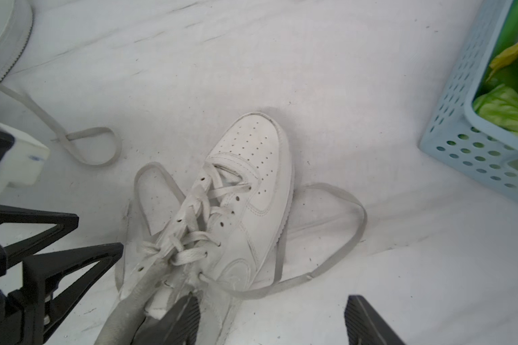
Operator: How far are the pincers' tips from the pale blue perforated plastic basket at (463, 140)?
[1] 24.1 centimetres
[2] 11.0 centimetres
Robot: [1]
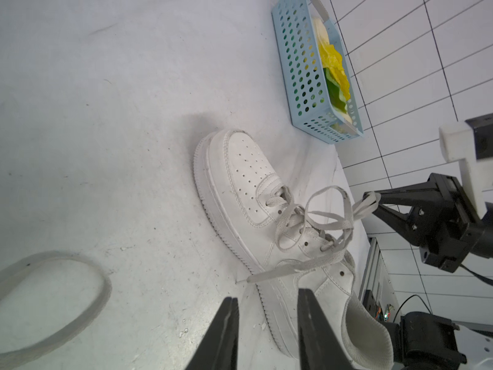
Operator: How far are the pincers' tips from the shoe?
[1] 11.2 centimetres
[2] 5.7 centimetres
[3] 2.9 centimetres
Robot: [1]
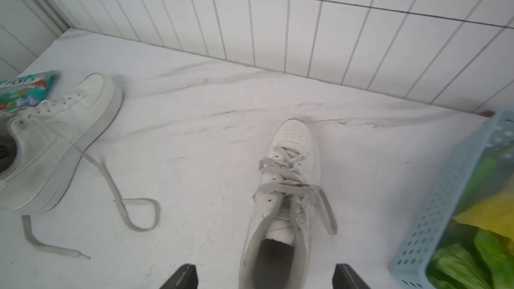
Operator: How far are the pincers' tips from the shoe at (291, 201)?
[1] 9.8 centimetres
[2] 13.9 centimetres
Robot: [2]
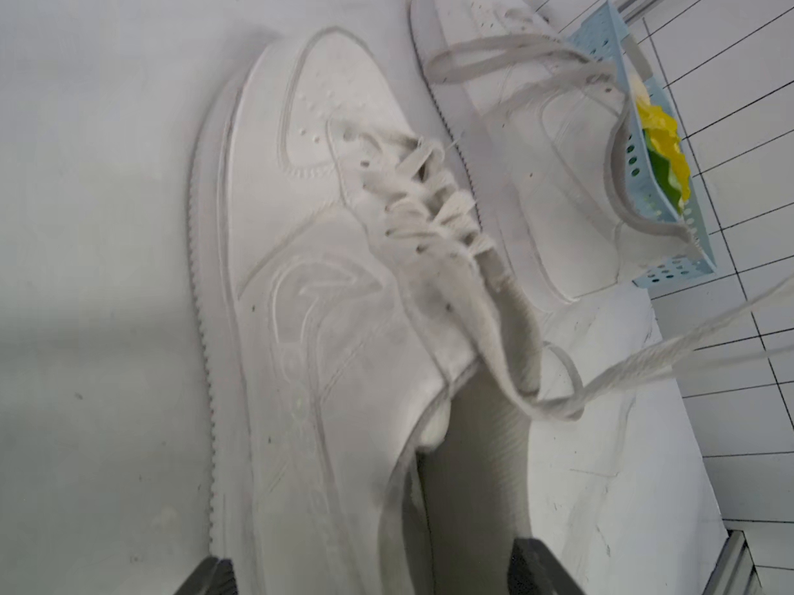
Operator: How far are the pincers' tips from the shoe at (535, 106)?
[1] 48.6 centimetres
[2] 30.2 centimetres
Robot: [2]
